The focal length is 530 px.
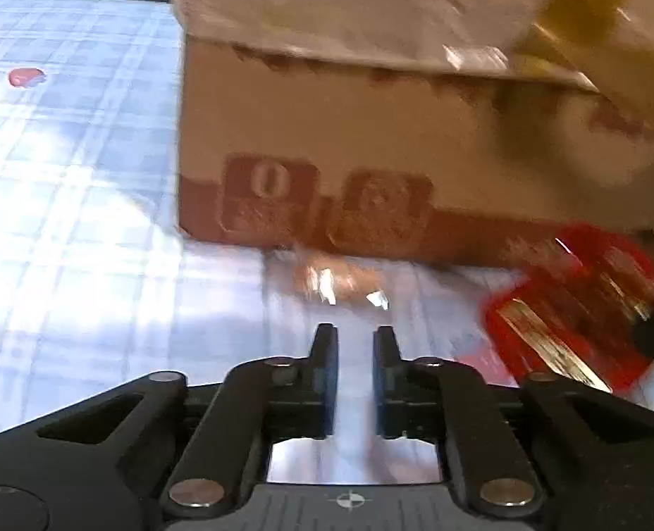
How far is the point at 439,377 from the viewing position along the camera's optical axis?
9.8 centimetres

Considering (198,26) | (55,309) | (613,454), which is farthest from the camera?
(55,309)

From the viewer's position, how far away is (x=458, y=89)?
170 millimetres

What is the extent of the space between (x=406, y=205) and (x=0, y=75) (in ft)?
0.93

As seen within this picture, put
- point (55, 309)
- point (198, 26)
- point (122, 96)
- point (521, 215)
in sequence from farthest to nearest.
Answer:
point (122, 96), point (521, 215), point (55, 309), point (198, 26)

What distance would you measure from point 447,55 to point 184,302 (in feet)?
0.45

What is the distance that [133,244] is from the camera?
0.22 meters

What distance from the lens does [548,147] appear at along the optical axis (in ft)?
0.62

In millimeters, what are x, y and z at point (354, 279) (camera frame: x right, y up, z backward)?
(12, -6, -230)

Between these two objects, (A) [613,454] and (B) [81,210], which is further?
(B) [81,210]

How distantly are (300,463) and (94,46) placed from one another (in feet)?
1.03

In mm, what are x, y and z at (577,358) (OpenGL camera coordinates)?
(99, -39, -192)

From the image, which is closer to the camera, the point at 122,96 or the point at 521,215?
the point at 521,215

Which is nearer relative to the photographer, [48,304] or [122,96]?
[48,304]

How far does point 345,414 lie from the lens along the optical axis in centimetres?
19.0

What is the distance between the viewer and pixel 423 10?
0.15 meters

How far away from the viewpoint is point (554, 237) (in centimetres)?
23.1

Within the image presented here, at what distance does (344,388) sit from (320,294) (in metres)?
0.04

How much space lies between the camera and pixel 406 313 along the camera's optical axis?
0.23 m

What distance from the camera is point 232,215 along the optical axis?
214 millimetres

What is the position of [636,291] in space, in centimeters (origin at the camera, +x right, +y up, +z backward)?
(12.2, -1.3, -18.2)

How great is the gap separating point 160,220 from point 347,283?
0.09m

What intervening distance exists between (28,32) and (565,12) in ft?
1.23
